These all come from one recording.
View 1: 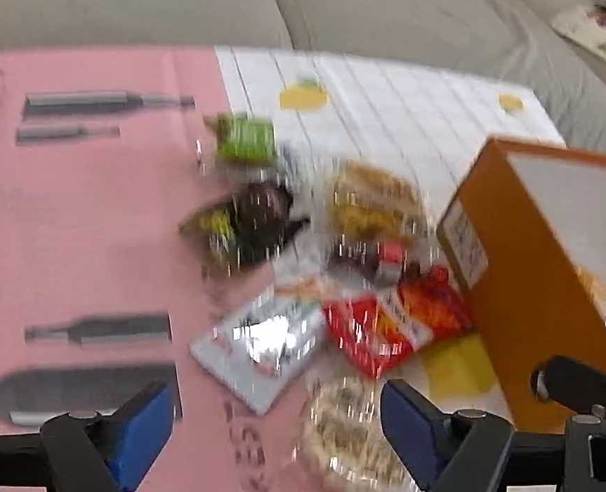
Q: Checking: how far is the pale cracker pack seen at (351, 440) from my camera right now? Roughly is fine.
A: 12 inches
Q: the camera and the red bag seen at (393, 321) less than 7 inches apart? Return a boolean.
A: False
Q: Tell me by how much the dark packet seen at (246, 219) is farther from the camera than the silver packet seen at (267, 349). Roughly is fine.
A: 2 inches
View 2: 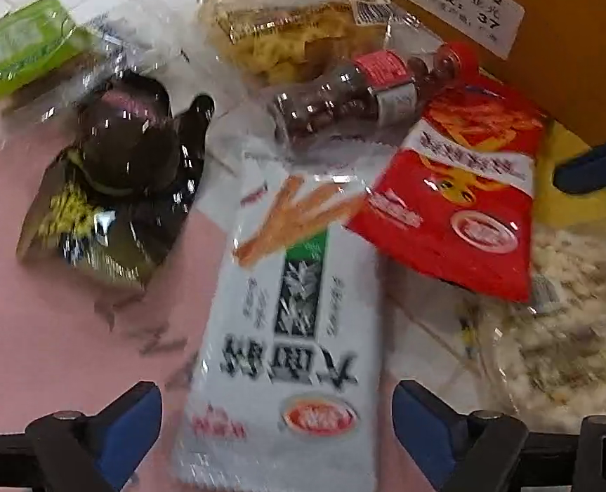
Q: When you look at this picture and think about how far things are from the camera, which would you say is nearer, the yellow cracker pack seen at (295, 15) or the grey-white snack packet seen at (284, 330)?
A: The grey-white snack packet
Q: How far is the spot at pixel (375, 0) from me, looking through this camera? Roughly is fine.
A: 9 inches
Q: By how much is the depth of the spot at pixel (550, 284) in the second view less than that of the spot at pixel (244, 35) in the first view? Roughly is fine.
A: 19 inches
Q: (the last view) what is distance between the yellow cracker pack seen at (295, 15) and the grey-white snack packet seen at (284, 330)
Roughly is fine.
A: 5 inches
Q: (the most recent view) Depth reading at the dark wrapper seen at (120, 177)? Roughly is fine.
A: 7 inches
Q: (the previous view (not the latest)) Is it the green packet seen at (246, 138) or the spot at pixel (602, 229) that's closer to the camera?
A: The green packet seen at (246, 138)
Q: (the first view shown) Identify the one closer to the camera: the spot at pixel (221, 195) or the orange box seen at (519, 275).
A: The orange box seen at (519, 275)
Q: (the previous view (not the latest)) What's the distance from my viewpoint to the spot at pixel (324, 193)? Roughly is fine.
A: 17 inches
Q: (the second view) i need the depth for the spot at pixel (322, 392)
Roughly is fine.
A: 6 inches
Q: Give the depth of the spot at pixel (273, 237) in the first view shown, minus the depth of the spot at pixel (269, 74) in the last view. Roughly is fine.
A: 7 inches
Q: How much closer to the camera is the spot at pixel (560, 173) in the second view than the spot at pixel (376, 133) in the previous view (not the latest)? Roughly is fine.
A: 15 inches
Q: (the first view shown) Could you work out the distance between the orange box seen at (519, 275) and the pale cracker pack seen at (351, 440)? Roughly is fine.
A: 7 inches
